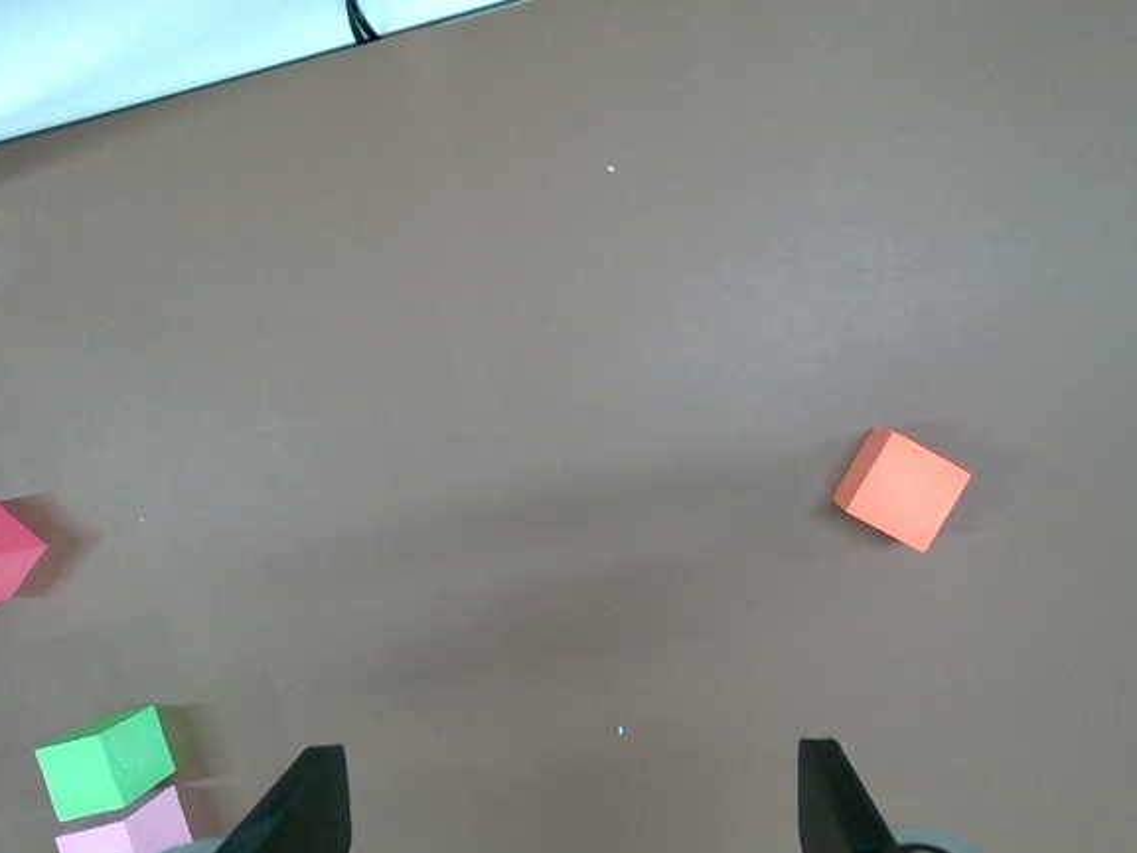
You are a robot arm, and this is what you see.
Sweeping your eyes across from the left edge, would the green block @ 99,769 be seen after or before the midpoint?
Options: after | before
before
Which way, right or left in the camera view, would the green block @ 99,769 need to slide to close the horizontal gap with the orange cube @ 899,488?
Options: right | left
right
